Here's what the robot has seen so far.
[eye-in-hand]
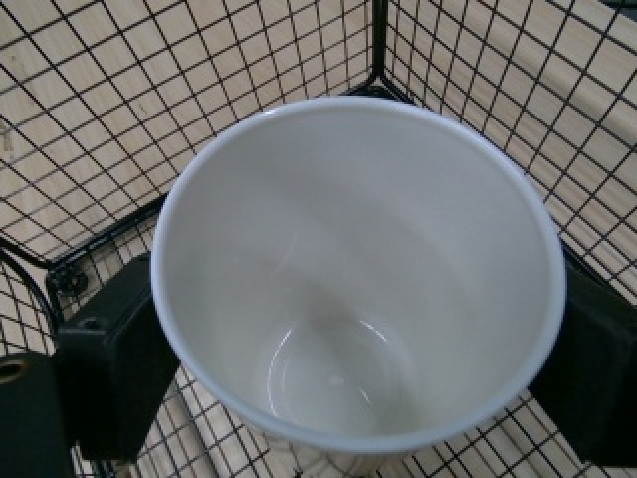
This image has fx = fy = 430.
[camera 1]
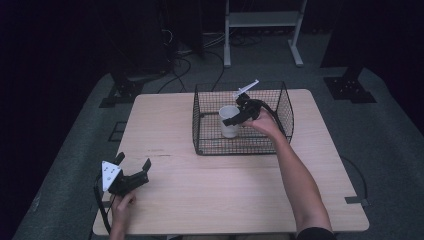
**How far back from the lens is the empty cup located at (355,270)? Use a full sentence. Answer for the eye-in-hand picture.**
As far as I can tell, the empty cup located at (355,270) is 11.5cm from the camera.

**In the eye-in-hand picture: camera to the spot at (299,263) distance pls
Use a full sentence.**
The distance from the camera to the spot at (299,263) is 10.9cm.

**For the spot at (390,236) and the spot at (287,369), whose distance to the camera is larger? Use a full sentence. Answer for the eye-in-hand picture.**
Of the spot at (390,236) and the spot at (287,369), the one farther from the camera is the spot at (287,369).

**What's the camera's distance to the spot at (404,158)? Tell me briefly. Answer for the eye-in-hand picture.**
The spot at (404,158) appears at a camera distance of 8.7cm.

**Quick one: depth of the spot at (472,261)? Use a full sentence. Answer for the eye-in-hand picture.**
From where the picture was taken, the spot at (472,261) is about 8.9cm away.

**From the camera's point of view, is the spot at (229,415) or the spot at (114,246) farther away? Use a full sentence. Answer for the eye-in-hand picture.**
Ranking the spot at (114,246) and the spot at (229,415) by depth, the farther comes out as the spot at (114,246).

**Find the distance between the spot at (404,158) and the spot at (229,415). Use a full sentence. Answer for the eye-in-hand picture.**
The vector from the spot at (404,158) to the spot at (229,415) has a length of 13.2cm.

